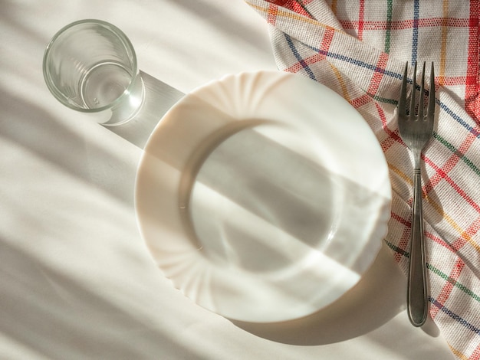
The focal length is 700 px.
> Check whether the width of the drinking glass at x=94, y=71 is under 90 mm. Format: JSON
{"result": true}
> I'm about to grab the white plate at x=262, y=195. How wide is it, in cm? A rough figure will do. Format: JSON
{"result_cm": 19}
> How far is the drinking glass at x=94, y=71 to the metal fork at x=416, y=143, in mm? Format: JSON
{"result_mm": 246}
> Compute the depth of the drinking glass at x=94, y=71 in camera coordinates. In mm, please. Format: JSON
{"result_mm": 533}
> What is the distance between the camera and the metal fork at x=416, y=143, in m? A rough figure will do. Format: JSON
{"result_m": 0.52}
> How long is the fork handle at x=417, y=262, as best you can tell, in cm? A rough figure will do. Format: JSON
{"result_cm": 11}
